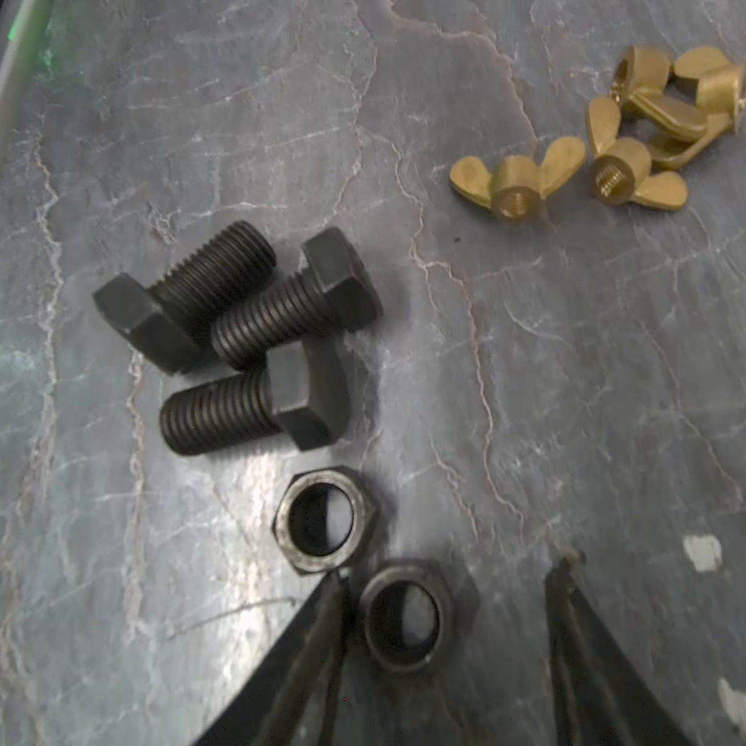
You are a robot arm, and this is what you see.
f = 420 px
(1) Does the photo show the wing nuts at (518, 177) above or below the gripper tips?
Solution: above
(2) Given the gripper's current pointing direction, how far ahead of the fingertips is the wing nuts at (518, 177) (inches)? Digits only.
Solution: 2.6
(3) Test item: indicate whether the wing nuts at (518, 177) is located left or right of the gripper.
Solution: right
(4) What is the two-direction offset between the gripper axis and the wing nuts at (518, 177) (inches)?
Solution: right: 0.9; up: 3.1
